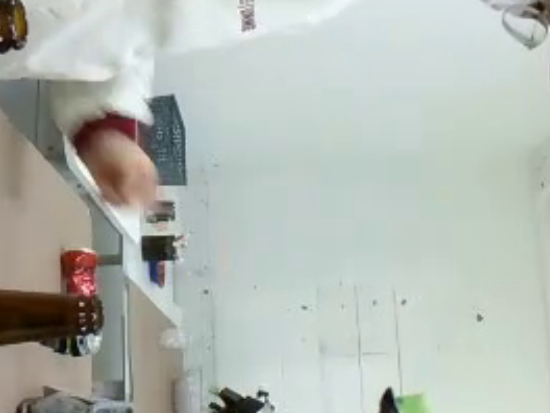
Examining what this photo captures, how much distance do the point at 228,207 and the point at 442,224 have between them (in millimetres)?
1107

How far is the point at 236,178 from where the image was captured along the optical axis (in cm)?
392.8

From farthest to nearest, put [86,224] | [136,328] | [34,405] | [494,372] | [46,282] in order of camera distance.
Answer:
1. [494,372]
2. [136,328]
3. [86,224]
4. [46,282]
5. [34,405]

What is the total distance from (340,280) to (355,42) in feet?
4.514

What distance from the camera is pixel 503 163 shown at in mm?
3801

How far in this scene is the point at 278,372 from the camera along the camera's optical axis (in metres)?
3.673

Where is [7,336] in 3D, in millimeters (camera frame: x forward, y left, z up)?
(435, 163, -80)

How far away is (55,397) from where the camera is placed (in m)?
0.898

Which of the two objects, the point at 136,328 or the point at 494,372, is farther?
the point at 494,372

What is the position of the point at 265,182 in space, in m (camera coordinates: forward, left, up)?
(3.909, 0.046, 0.125)

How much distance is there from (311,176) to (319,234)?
0.310 meters

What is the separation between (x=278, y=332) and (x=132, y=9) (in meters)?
3.134

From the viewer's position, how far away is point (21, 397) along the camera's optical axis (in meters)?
0.834

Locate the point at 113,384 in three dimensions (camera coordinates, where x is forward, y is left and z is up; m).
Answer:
(1.871, 0.410, -0.461)

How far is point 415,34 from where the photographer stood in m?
2.713

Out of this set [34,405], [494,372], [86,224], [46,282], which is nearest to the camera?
[34,405]

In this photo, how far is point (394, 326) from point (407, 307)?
11.1 cm

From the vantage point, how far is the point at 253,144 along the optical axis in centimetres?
371.7

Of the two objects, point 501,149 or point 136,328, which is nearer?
point 136,328

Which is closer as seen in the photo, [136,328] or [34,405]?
[34,405]

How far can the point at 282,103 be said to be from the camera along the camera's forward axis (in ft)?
10.770

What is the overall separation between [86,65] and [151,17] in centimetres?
8.6

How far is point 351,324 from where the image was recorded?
3700mm
